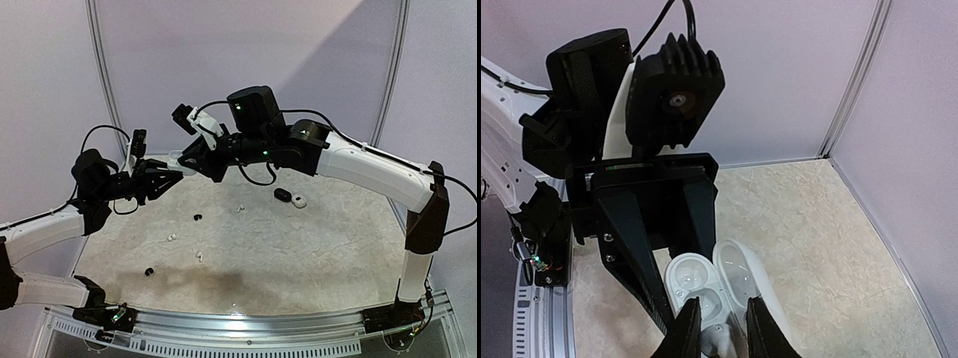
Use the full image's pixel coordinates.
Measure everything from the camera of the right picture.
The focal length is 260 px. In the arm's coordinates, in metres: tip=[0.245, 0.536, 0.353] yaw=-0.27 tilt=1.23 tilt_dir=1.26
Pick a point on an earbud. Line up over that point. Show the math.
Earbud: pixel (718, 339)
Spot straight below the gripper: (722, 312)
Gap right in the image ≈ -0.002 m
Gap up in the image ≈ -0.013 m
Image right, in the arm's axes = (cos(yaw), sin(yaw)) = (cos(-0.27), sin(-0.27)) = (0.964, -0.267)
Image up, in the arm's axes = (-sin(yaw), cos(yaw)) = (0.267, 0.964)
Move = gap right * image right + gap up * image up = -0.002 * (0.964, -0.267) + (-0.013) * (0.267, 0.964) = (-0.005, -0.012) m
Goal = tip + move = (0.245, 0.536) + (-0.005, -0.012) = (0.240, 0.524) m
Length of the move = sqrt((-0.005)^2 + (-0.012)^2) = 0.013 m
Already lined up (within 0.02 m)? 0.013 < 0.02, so yes
